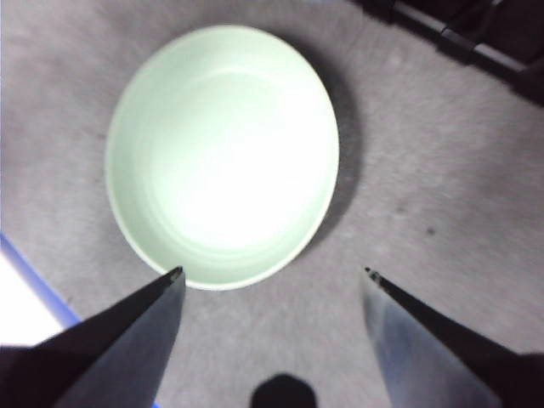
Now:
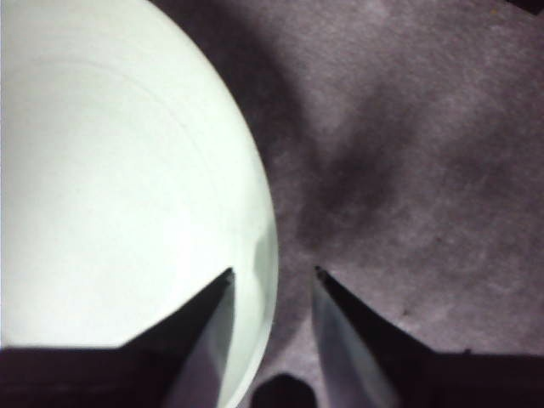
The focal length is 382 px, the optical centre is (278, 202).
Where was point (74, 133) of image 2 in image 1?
[236, 111]
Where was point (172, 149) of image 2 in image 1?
[288, 119]
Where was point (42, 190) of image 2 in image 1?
[211, 141]
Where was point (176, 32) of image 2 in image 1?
[304, 62]
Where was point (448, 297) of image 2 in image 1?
[421, 200]
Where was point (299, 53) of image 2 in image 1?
[356, 78]
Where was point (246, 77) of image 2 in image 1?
[329, 88]
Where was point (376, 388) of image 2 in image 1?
on the gripper
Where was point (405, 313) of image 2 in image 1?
[399, 209]
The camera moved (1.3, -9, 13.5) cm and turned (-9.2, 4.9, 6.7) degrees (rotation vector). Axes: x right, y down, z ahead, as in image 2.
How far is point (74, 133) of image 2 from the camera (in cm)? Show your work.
In image 1: (236, 111)
Lens distortion: small
Without the rotation = (236, 111) rotated by (9.2, -4.9, -6.7) degrees = (185, 49)
Disparity in x = 185 − 74 = 111 px
Pixels from centre = 185 − 278 = -93 px
Depth = (focal length × move right − pixels from centre × move ahead) ÷ disparity = (382 × 1.3 − (-93) × 13.5) ÷ 111 = (496.6 − (-1255.5)) ÷ 111 = 1752.1 ÷ 111 = 15.8 cm
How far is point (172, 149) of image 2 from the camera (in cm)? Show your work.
In image 1: (288, 119)
Lens distortion: small
Without the rotation = (288, 119) rotated by (9.2, -4.9, -6.7) degrees = (241, 53)
Disparity in y = 53 − 149 = -96 px
Pixels from centre = 53 − 202 = -149 px
Depth = (focal length × move down − pixels from centre × move ahead) ÷ disparity = (382 × (-9) − (-149) × 13.5) ÷ (-96) = (-3438 − (-2011.5)) ÷ (-96) = -1426.5 ÷ (-96) = 14.9 cm
